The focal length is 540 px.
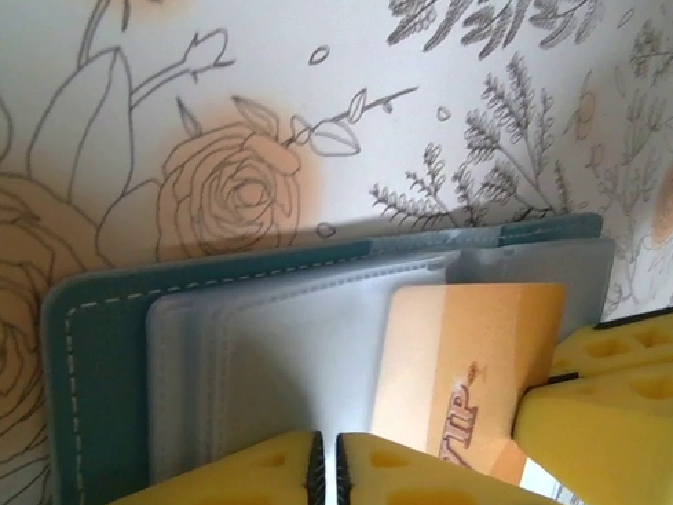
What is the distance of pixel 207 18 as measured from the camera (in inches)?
2.87

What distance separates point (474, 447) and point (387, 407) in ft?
0.109

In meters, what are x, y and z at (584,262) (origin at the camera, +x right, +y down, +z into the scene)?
(0.067, 0.003, 0.147)

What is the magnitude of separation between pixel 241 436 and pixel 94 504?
0.92 inches

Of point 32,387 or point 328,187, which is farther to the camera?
point 328,187

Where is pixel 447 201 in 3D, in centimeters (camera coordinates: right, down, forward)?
(2.5, -1.1, 12.2)

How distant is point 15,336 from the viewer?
0.066 m

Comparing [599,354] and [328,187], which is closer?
[328,187]

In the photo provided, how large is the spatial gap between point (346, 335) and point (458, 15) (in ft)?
0.223

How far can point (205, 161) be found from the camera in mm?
78

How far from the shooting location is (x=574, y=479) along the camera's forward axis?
124 millimetres

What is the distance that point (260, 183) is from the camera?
86 mm

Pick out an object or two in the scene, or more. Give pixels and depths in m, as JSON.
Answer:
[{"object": "card holder", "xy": [101, 369], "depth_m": 0.073}, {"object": "orange-gold credit card", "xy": [458, 341], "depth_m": 0.112}, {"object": "table", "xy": [286, 39], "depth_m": 0.083}]

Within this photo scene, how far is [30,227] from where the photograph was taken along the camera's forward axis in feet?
0.210

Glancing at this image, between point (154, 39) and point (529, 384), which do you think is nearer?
point (154, 39)

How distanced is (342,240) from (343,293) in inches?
0.56

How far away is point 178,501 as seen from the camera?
6.6cm

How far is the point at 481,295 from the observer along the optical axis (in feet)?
0.366
